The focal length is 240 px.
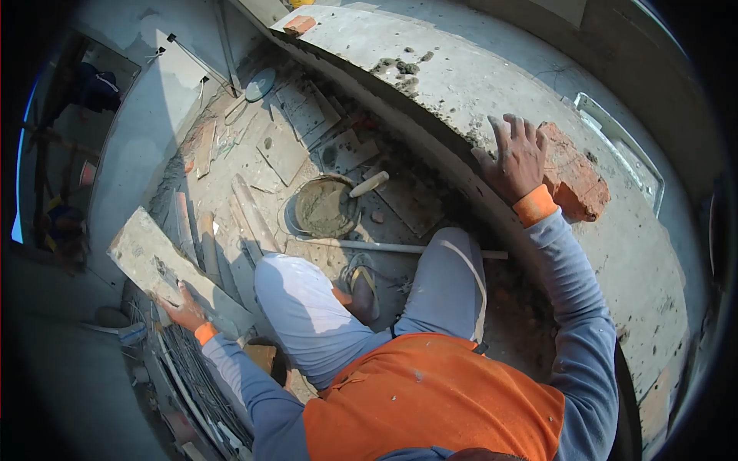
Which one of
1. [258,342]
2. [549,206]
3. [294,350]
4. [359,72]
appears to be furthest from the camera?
[258,342]

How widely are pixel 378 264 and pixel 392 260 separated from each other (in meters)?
0.056

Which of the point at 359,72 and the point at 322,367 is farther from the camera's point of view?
the point at 359,72

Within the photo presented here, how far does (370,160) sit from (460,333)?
71.2cm

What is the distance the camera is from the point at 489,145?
1.302 feet

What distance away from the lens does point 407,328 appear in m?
0.502

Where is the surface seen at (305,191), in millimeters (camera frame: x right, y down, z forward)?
(-238, -149, 850)

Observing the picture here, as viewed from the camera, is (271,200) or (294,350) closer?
(294,350)

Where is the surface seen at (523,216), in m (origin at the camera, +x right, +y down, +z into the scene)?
(0.228, -0.022, 0.295)

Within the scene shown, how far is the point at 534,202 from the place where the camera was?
0.276 metres

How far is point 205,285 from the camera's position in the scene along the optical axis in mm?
462

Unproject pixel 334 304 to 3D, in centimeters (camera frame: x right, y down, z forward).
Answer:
(-7.5, 15.9, 49.6)

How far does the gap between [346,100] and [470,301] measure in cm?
105.3

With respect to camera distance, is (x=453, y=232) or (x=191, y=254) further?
(x=191, y=254)

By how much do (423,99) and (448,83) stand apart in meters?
0.077

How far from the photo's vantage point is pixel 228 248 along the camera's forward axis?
104.7cm

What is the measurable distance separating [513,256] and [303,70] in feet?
4.710

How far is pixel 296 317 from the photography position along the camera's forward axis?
42.4cm

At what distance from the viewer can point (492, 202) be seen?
0.639m

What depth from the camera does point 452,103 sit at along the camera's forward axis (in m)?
0.437

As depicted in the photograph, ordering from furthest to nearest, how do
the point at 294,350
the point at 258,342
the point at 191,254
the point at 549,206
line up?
the point at 191,254 → the point at 258,342 → the point at 294,350 → the point at 549,206

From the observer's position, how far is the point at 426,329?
0.493 metres

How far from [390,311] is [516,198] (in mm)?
648
